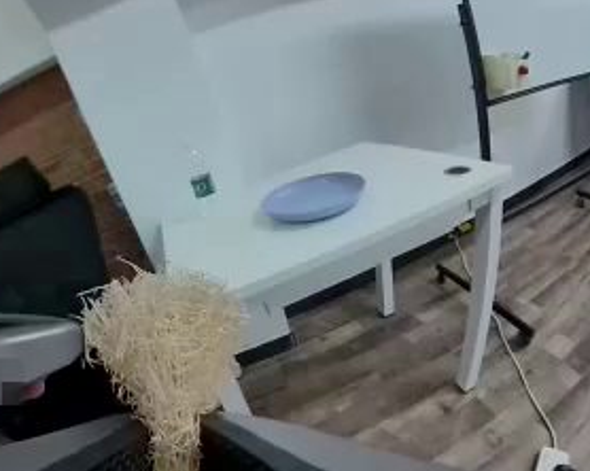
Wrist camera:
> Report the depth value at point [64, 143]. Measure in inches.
~38.5 in
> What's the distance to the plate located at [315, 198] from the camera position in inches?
~33.7 in
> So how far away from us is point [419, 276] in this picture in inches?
~71.9 in
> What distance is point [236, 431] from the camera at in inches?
~3.2 in
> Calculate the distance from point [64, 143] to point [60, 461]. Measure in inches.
~50.8 in
